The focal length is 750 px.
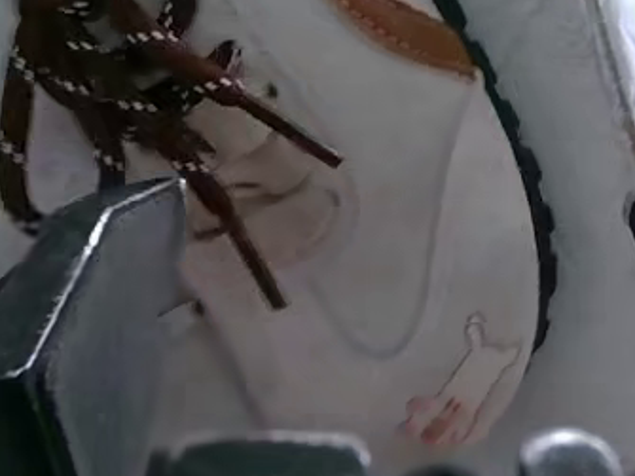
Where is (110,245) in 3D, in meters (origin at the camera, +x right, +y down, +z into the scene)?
(-0.022, 0.001, 0.080)

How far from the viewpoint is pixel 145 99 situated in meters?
0.112

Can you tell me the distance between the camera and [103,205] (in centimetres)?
8.6

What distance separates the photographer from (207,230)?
0.126 meters

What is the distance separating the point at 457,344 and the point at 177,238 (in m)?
0.059

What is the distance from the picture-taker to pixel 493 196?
13.0cm

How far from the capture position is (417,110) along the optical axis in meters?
0.126

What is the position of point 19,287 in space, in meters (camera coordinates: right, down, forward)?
(-0.028, 0.004, 0.072)

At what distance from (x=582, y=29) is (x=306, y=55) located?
50 millimetres

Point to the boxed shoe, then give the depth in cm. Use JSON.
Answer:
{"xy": [389, 150], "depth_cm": 12.7}

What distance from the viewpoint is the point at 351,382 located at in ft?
0.445

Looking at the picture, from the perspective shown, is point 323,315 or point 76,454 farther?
point 323,315

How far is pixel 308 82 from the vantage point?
0.121 meters

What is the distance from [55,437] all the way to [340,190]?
7.1 centimetres

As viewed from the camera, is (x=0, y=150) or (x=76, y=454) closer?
(x=76, y=454)

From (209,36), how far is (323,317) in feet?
0.169

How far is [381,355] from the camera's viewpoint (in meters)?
0.135
